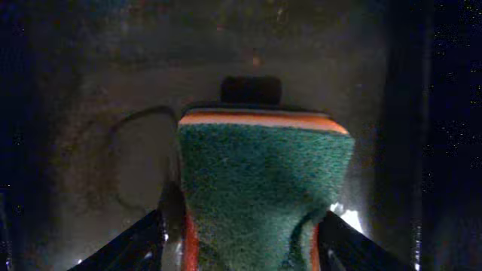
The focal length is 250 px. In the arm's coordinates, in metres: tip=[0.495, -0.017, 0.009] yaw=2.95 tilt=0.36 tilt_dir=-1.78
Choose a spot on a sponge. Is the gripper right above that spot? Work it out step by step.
Sponge: pixel (263, 172)
Spot straight below the gripper: (238, 222)
Offset right in the picture ~ 0.008 m
Offset up in the picture ~ 0.023 m
Picture right, in the arm's axes = (cos(yaw), sin(yaw)) = (cos(2.95), sin(2.95)) = (-0.982, 0.190)
Picture up, in the arm's axes = (-sin(yaw), cos(yaw)) = (-0.190, -0.982)
Move = offset right * picture right + offset up * picture up = 0.008 * (-0.982, 0.190) + 0.023 * (-0.190, -0.982) = (-0.012, -0.021) m
Goal = tip + move = (0.495, -0.017) + (-0.012, -0.021) = (0.483, -0.038) m
Length of the move = sqrt((-0.012)**2 + (-0.021)**2) = 0.024 m
Lined up (within 0.02 m)? 0.024 >= 0.02, so no
